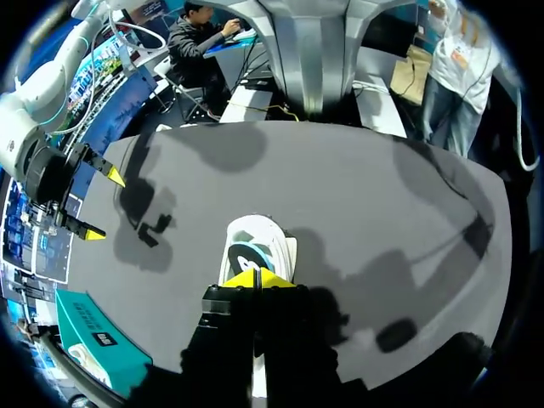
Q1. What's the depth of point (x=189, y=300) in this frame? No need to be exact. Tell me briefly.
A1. Maybe 27 centimeters.

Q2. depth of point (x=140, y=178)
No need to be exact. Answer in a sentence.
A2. The depth is 42 centimeters.

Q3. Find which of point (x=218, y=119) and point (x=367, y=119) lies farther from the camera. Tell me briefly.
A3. Point (x=218, y=119).

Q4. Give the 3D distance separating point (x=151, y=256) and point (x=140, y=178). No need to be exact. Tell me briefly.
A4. About 23 centimeters.

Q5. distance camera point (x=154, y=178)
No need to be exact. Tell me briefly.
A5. 40 centimeters.

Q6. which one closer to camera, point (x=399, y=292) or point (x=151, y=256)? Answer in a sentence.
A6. Point (x=399, y=292) is the nearer one.

